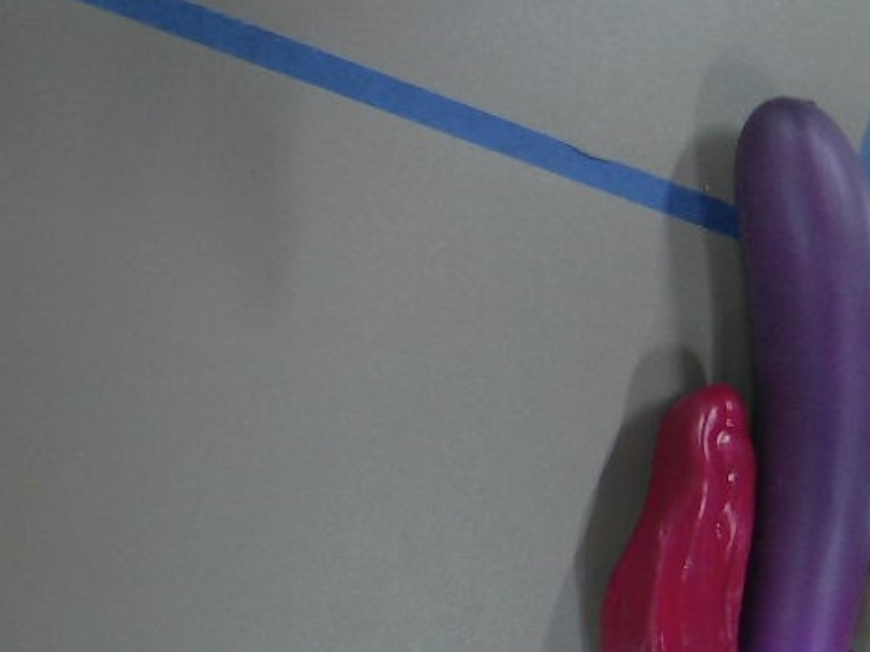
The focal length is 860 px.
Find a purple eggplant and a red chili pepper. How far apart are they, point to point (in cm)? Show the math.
Purple eggplant: at (815, 252), depth ≈ 25.3 cm
Red chili pepper: at (675, 591), depth ≈ 26.8 cm
Gap across the image ≈ 10.9 cm
Depth gap = 26.8 − 25.3 = 1.5 cm
Straight-line distance = √(gap across the image² + depth gap²) = √(10.9² + 1.5²) = 11.0 cm
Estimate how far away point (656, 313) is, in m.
0.281
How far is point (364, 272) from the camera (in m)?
0.262
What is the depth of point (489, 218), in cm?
26.6
